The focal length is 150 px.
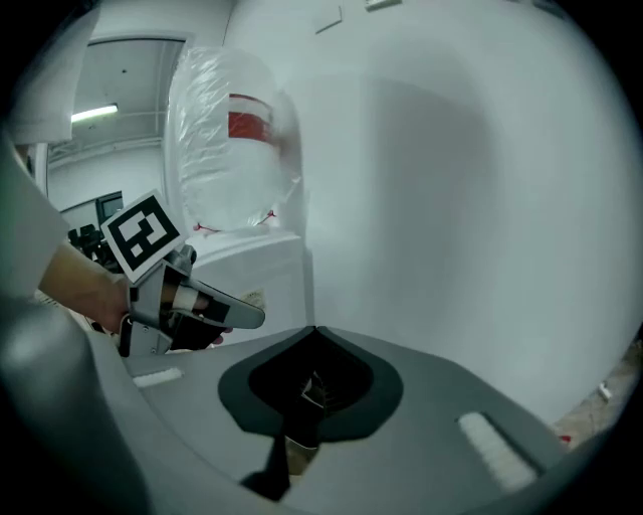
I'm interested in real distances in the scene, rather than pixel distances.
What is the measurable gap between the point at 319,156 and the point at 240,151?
16.1 cm

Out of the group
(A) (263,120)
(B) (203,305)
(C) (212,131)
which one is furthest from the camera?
(A) (263,120)

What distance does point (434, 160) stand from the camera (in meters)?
0.17

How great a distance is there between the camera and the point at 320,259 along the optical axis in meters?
0.39

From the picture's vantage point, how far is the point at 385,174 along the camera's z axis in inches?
8.98

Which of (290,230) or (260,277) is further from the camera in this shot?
(290,230)

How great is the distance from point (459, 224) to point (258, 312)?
299mm

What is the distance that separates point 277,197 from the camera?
0.32m

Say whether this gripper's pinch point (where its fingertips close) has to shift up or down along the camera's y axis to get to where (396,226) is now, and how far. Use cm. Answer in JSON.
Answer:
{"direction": "up", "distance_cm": 10.3}

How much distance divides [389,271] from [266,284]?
25.3 centimetres

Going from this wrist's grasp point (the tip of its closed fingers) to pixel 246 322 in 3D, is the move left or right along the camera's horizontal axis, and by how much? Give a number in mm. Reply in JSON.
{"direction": "left", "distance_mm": 74}

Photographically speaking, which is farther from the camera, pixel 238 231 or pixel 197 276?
pixel 238 231

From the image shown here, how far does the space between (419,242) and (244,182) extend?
33.5cm

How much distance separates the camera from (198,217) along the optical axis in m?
0.26

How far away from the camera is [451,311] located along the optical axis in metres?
0.22

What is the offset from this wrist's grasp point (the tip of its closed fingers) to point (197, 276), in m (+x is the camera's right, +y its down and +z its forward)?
(-0.195, -0.020, 0.098)

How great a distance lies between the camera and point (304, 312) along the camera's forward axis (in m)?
0.44

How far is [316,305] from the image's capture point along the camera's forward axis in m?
0.46

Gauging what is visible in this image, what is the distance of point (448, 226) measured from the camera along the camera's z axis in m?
0.19

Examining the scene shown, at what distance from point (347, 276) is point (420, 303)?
16.8cm

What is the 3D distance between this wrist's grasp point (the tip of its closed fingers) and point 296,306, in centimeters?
31.6

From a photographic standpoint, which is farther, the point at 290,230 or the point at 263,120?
the point at 290,230

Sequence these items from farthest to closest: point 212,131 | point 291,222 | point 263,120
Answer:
1. point 291,222
2. point 263,120
3. point 212,131

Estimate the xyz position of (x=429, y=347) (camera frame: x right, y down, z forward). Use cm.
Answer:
(23.4, 20.0, 26.2)

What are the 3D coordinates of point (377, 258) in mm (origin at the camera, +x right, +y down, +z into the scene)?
(108, 4, 289)

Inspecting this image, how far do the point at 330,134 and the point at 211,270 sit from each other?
34.1 cm

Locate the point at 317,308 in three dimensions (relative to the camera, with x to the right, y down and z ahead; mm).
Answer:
(-14, 166, 465)
